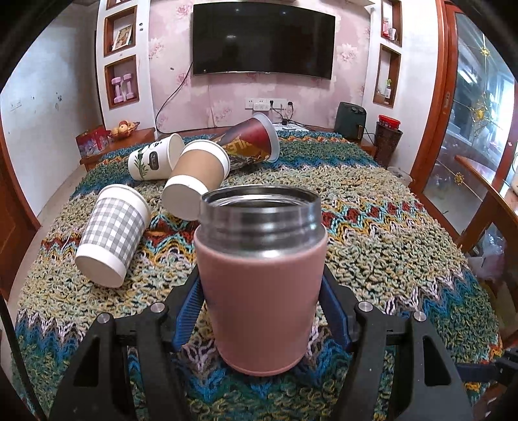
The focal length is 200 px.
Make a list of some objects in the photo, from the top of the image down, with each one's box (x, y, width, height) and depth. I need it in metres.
pink dumbbell: [111, 77, 13, 27], 0.930 m
dark green speaker: [334, 102, 32, 40], 1.319 m
dark red paper cup: [211, 113, 69, 57], 0.278 m
fruit basket: [109, 120, 31, 21], 1.017 m
brown trash bin: [374, 121, 29, 48], 1.316 m
white leaf-print paper cup: [128, 133, 57, 48], 0.253 m
brown paper cup: [162, 140, 68, 81], 0.205 m
gray checkered paper cup: [75, 184, 76, 104], 0.136 m

